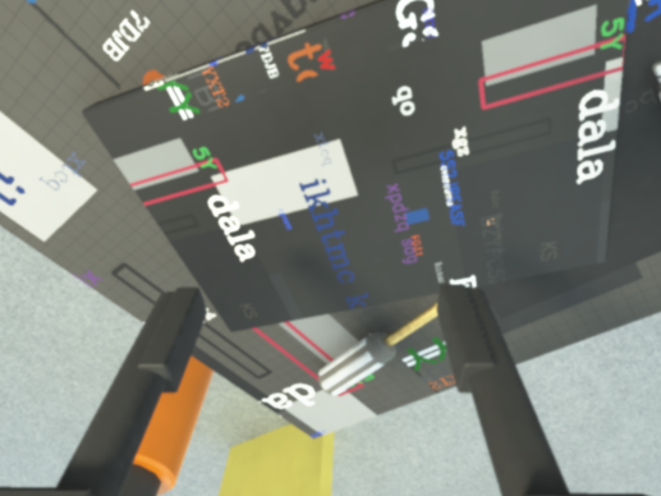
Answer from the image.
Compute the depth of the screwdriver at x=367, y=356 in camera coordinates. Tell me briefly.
Looks like 24.6 cm.
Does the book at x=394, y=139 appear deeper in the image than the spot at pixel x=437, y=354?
no
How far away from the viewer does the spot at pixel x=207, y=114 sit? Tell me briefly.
Looks like 16.4 cm.
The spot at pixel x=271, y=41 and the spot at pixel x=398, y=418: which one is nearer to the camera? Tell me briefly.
The spot at pixel x=271, y=41, by the look of it.
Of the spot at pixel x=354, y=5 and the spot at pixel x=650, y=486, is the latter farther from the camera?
yes
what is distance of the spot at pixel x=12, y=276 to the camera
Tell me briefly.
Estimated at 120.3 cm.
